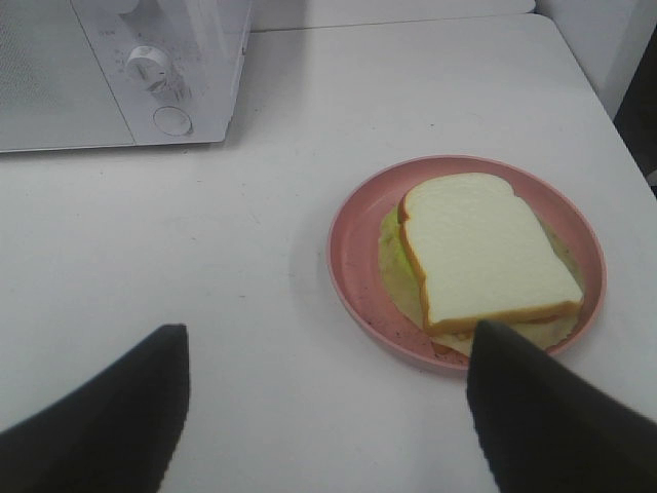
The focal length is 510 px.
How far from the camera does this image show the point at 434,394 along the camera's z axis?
36.3 cm

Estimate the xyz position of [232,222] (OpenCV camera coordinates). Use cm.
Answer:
(-9.0, -0.4, 48.1)

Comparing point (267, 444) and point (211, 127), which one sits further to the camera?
point (211, 127)

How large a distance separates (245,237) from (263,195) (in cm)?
5.3

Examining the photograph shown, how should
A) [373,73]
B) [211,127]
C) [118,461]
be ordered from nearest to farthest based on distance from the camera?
1. [118,461]
2. [211,127]
3. [373,73]

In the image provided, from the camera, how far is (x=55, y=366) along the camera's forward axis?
0.40m

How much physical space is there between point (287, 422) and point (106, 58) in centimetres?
34.4

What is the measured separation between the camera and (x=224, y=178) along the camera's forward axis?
0.52 metres

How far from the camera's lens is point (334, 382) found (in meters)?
0.37

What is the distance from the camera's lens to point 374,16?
2.300 feet

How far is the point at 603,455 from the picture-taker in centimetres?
6.9

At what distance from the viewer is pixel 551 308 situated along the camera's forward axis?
1.156 ft

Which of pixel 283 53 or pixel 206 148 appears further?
pixel 283 53

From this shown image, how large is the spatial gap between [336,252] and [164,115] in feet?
0.73

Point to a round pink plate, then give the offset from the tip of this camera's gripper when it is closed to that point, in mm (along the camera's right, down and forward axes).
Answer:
(354, 248), offset (23, -13, 320)

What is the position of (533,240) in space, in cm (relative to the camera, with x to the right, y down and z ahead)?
(15.2, 1.0, 38.0)

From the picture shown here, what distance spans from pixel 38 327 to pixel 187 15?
0.925ft

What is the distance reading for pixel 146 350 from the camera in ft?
0.33

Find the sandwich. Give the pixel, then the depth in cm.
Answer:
[481,250], 37.7 cm
